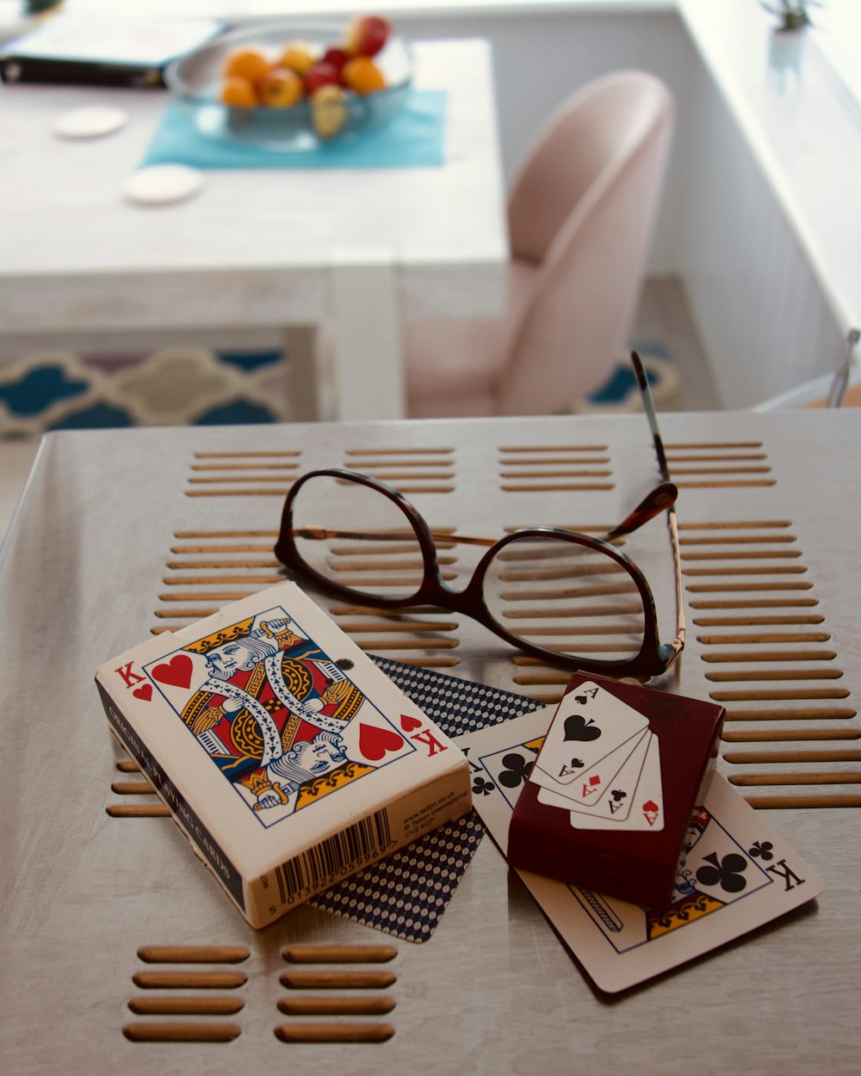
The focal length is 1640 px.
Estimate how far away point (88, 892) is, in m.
0.972
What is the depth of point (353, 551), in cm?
113.9
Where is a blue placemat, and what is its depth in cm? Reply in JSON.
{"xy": [354, 151], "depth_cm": 223.2}
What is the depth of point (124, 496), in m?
1.162
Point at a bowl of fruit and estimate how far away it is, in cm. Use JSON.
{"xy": [294, 82], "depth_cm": 224.5}
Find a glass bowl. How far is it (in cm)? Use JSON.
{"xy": [292, 120], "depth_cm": 227.1}
